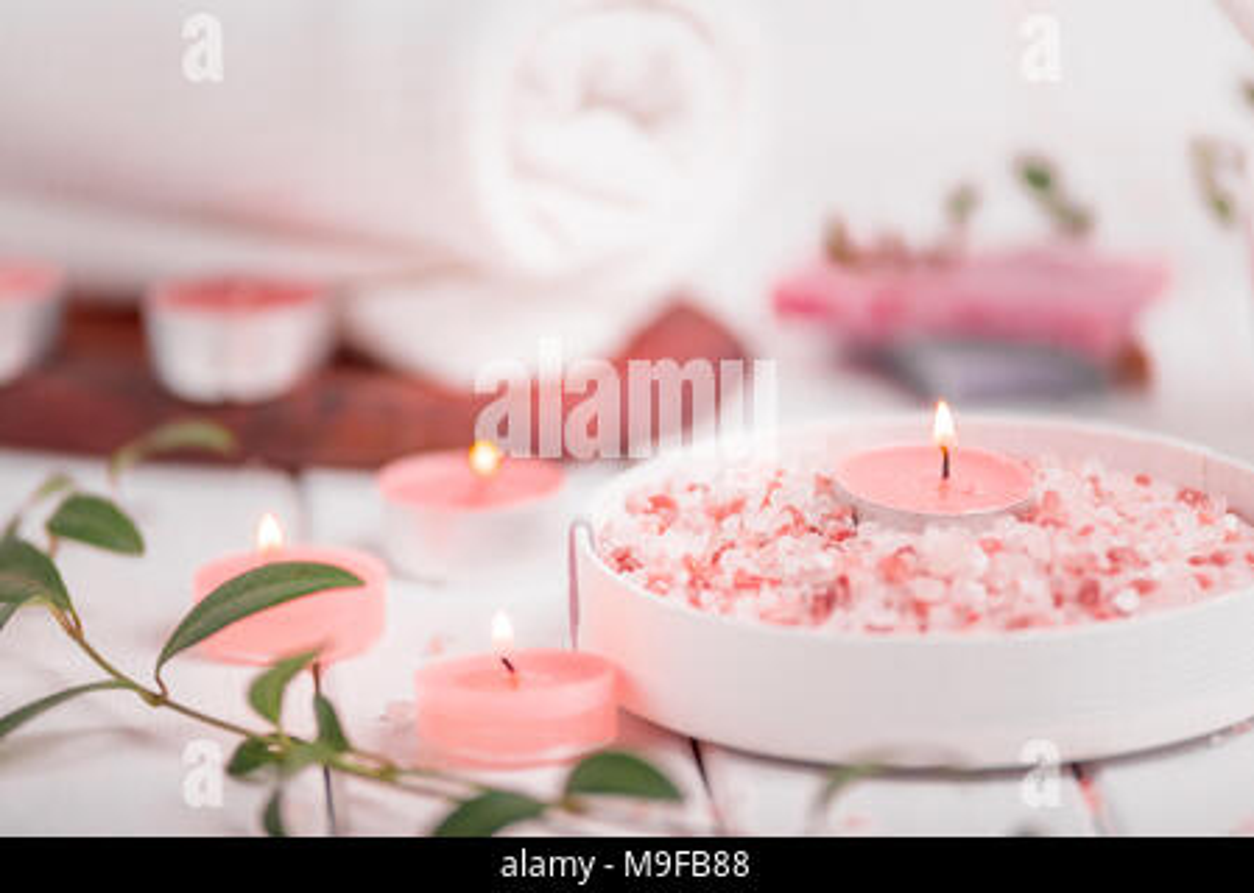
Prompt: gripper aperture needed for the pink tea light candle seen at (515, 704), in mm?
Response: about 37 mm

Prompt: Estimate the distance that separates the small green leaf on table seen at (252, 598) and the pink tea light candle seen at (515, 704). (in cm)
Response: about 5.7 cm

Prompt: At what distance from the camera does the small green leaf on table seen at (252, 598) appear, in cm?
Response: about 53.4 cm

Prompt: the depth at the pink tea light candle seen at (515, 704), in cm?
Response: about 51.6 cm

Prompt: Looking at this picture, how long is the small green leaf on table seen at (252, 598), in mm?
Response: about 39 mm

